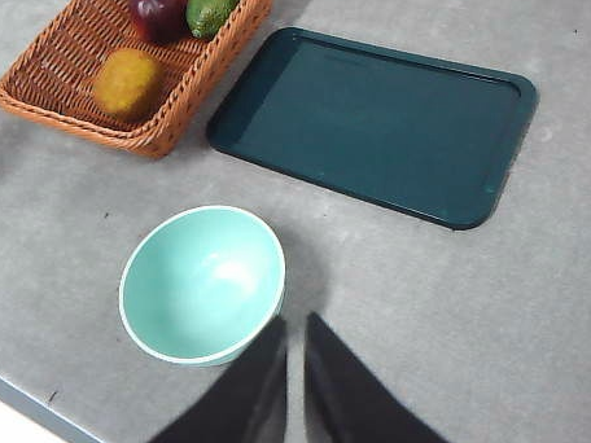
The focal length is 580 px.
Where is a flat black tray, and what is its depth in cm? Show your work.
Pixel: (372, 124)
Endpoints: (243, 73), (513, 161)
Apparent size = √((513 − 243)² + (161 − 73)²) = 284 px
Real size ≈ 27.0 cm
Distance = focal length × real size / apparent size = 580 × 27.0 / 284 = 55.1 cm
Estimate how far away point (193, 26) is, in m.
0.580
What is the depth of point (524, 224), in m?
0.447
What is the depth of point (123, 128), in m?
0.566
